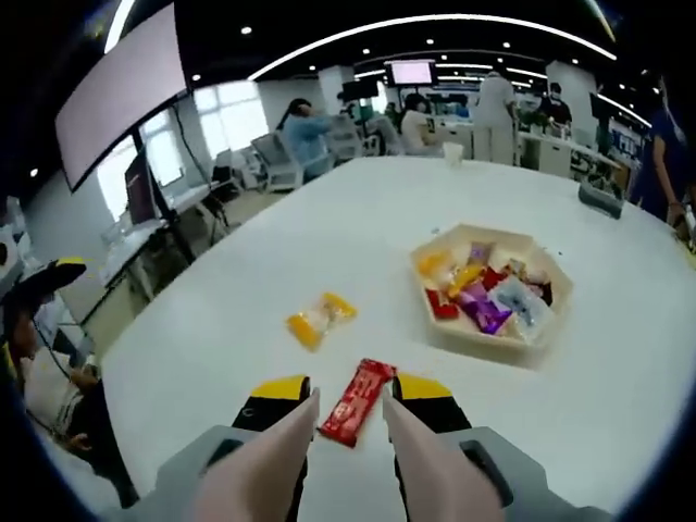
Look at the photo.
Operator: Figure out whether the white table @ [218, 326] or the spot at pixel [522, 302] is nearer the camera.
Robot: The spot at pixel [522, 302]
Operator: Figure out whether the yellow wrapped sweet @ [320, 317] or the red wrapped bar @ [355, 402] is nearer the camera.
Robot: The red wrapped bar
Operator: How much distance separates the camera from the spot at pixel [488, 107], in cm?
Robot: 135.8 centimeters
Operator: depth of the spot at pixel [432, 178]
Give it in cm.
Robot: 59.2 centimeters
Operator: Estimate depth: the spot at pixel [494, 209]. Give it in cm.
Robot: 40.6 centimeters
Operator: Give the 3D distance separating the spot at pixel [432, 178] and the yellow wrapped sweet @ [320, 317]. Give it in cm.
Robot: 53.2 centimeters
